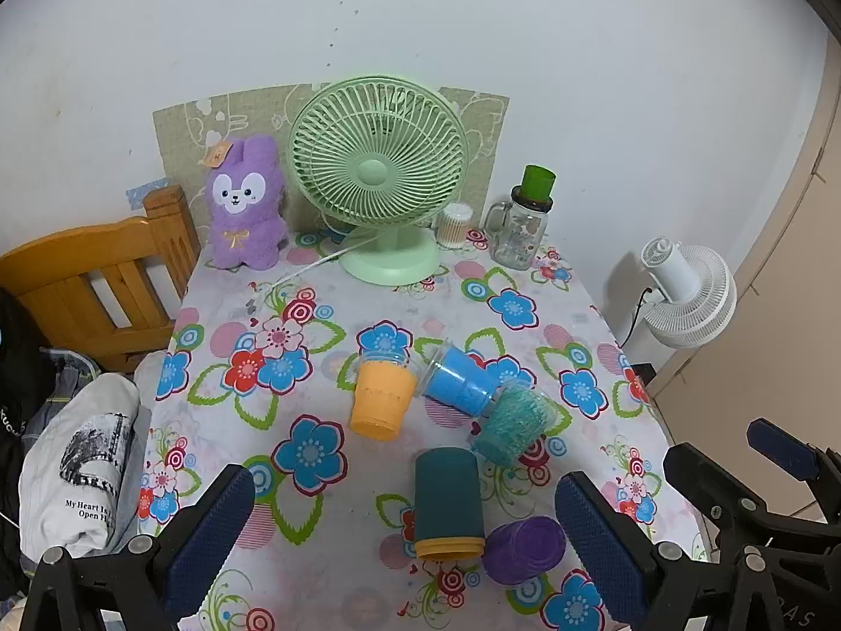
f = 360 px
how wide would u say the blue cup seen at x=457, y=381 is Around 3.0 in
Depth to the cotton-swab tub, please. Around 23.8 in
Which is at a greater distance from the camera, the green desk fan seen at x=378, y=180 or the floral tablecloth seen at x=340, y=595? The green desk fan
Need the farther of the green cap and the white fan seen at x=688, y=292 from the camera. The white fan
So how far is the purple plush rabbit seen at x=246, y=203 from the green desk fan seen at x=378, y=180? Around 9.6 in
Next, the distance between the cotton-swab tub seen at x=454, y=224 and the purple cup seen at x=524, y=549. Around 20.7 in
